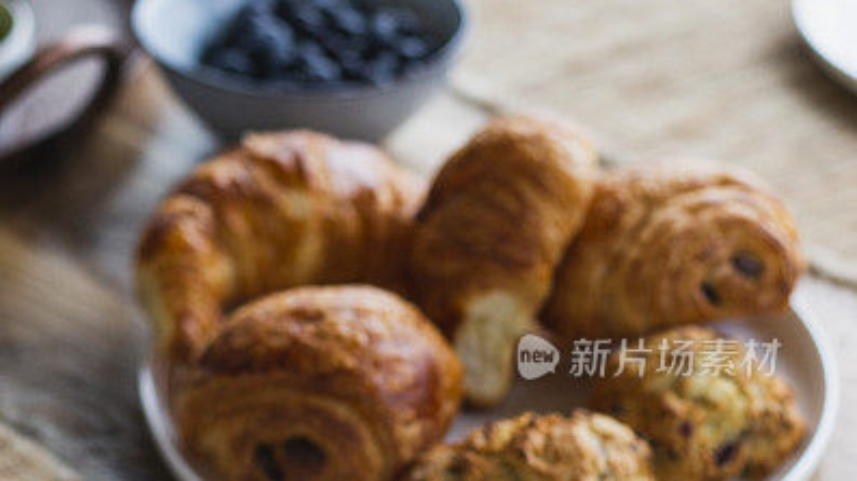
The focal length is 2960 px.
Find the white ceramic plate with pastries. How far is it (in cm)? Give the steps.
Location: (482, 356)
Edges: (152, 324), (832, 395)
Span in pixels = sqrt((832 - 152)^2 + (395 - 324)^2) = 684 px
Real span ≈ 25.8 cm
Depth = focal length * real span / span in pixels = 2960 * 25.8 / 684 = 111.6 cm
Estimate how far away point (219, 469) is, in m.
1.100
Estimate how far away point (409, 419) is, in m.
1.080
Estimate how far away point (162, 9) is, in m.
1.304
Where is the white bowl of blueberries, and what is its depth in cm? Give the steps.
Location: (301, 42)
Edges: (137, 37), (456, 46)
Span in pixels = sqrt((456 - 137)^2 + (46 - 37)^2) = 319 px
Real span ≈ 13.9 cm
Depth = focal length * real span / span in pixels = 2960 * 13.9 / 319 = 129.0 cm
